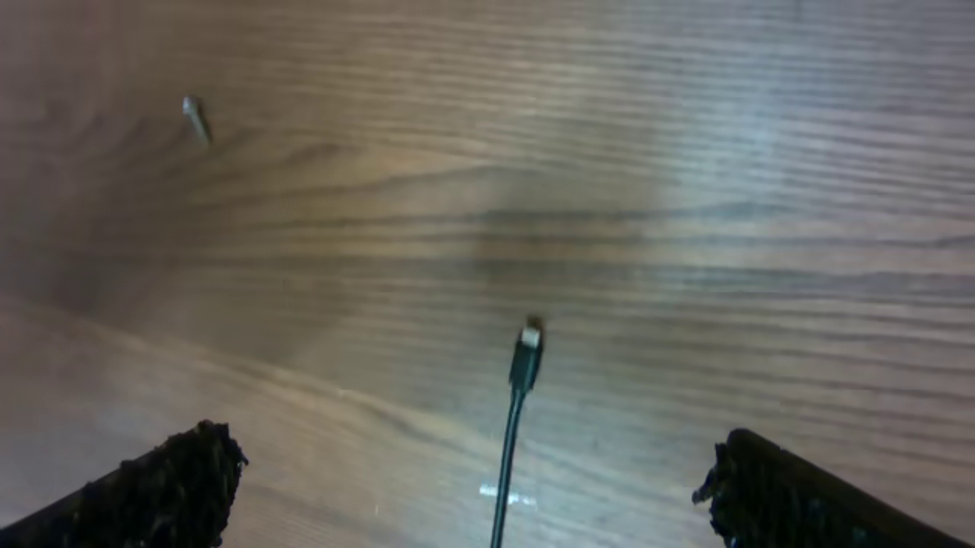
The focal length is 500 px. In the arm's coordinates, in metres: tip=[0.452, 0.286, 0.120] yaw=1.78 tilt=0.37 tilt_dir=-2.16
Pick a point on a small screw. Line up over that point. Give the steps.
Small screw: at (191, 104)
Where the gripper would land: (559, 308)
Gap right in the image: about -0.185 m
Gap up in the image: about 0.091 m
Image right, in the arm's axes = (cos(yaw), sin(yaw)) = (cos(1.78), sin(1.78)) = (-0.208, 0.978)
Image up, in the arm's axes = (-sin(yaw), cos(yaw)) = (-0.978, -0.208)
Move = gap right * image right + gap up * image up = -0.185 * (-0.208, 0.978) + 0.091 * (-0.978, -0.208) = (-0.051, -0.200) m
New position = tip + move = (0.452, 0.286) + (-0.051, -0.200) = (0.401, 0.086) m
Distance to move = sqrt((-0.051)^2 + (-0.200)^2) = 0.206 m
Lined up before moving (within 0.02 m)? 0.206 >= 0.02, so no
